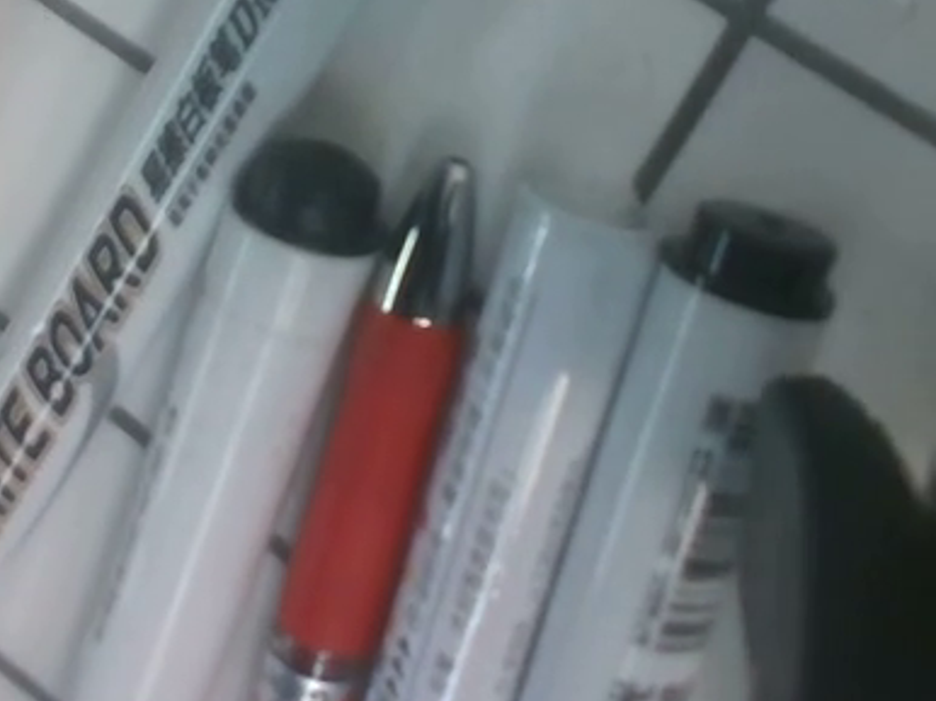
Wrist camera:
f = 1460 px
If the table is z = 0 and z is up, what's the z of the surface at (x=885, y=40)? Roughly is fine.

0.00 m.

